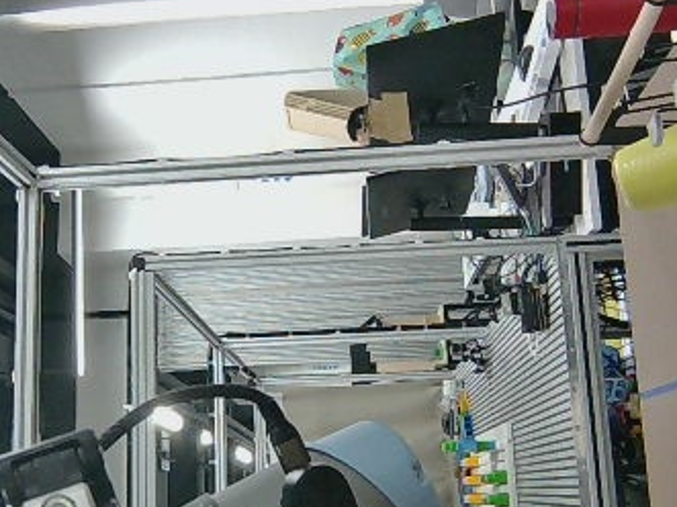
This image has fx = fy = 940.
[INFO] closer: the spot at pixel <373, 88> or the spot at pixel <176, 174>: The spot at pixel <176, 174>
